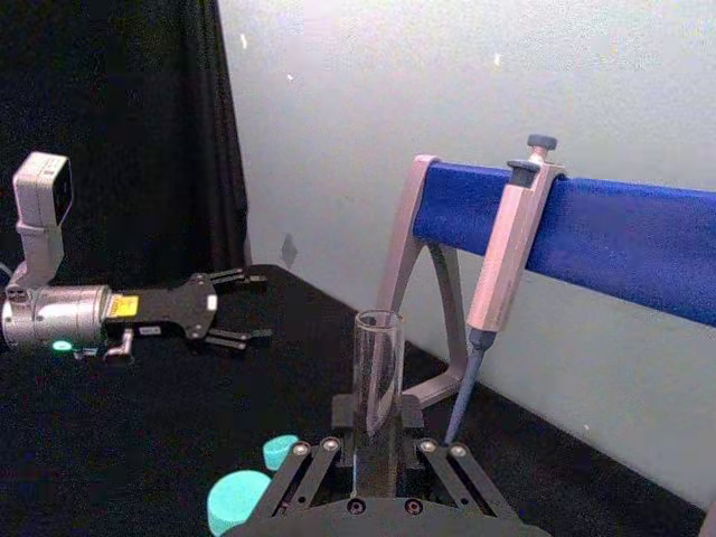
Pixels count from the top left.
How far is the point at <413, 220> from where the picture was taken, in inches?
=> 16.0 in.
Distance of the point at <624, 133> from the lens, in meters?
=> 0.361 m.
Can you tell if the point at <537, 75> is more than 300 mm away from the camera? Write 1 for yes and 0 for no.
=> 1
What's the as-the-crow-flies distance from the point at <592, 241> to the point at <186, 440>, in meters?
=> 0.406 m.
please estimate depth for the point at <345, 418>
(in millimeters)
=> 145 mm.
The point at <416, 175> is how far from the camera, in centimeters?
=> 40.2 cm.
